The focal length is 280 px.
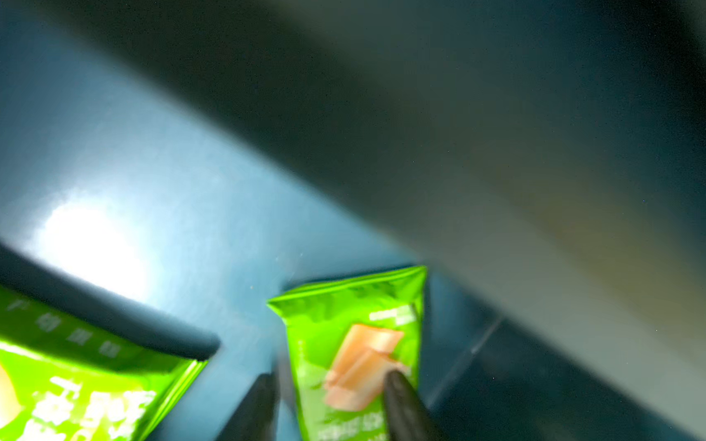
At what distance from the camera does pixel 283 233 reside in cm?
8.9

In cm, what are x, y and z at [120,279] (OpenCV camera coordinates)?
(-6.9, 1.6, 7.6)

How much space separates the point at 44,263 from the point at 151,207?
32 mm

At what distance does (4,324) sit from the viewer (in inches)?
2.53

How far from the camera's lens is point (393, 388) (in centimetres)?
8.4

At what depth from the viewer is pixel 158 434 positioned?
9.0 centimetres

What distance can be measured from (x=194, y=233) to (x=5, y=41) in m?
0.057

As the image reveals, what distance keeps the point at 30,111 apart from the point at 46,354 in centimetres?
5.9

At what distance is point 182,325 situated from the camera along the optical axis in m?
0.084

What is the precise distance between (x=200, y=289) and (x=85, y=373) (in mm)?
35

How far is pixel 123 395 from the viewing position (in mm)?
74

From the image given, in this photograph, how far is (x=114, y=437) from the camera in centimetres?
7.5

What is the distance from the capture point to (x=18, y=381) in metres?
0.066

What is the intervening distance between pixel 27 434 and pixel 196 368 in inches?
1.76

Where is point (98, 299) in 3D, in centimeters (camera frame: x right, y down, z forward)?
(-7.5, 2.2, 7.5)

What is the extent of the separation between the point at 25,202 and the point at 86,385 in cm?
4.9

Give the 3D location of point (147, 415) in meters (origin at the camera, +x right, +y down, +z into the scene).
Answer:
(-0.063, 0.056, 0.078)

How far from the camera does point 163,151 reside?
72mm
